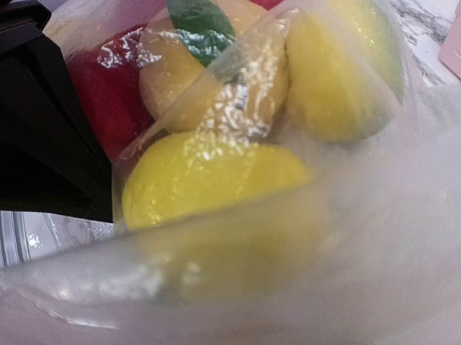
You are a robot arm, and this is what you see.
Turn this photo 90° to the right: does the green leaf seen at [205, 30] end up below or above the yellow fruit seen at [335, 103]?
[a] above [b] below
a
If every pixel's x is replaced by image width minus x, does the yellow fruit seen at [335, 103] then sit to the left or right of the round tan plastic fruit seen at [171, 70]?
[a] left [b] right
a
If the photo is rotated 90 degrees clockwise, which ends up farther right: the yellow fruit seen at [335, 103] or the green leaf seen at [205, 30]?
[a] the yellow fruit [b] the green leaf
b
